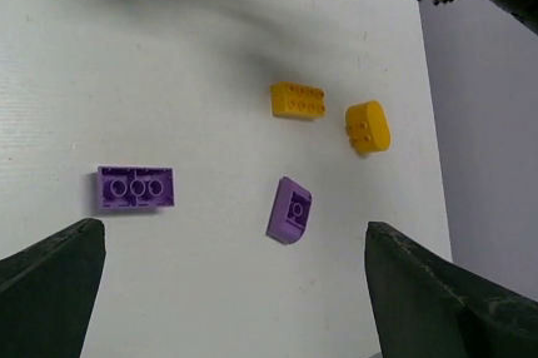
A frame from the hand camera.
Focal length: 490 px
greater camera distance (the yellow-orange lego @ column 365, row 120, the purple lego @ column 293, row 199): yellow-orange lego
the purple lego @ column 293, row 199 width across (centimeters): 3.8
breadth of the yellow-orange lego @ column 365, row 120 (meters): 0.050
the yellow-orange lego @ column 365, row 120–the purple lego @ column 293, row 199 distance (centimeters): 15.3
